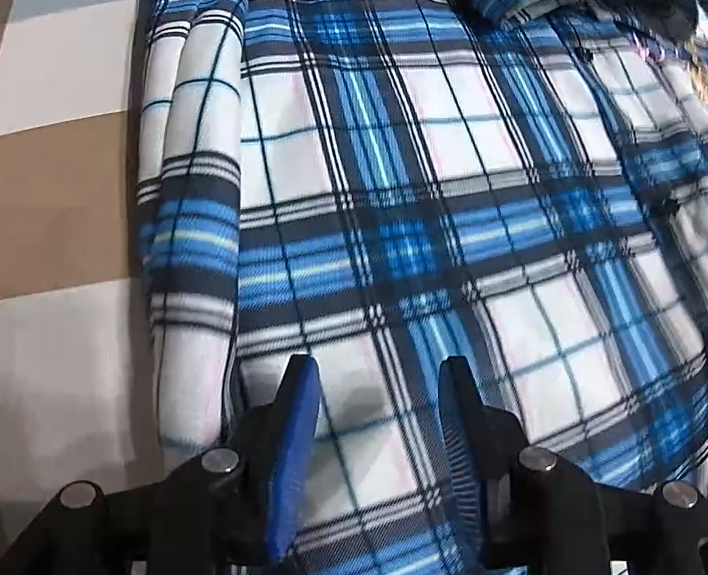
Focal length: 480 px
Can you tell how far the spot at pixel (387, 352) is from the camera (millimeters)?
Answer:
182 mm
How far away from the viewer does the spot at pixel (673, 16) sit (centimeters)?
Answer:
29.4 cm
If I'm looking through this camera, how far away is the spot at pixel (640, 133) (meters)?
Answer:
0.255 m
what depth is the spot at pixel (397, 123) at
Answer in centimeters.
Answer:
21.2 cm
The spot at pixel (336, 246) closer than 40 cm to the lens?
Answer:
Yes
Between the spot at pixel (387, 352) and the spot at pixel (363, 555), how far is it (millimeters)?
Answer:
78 mm
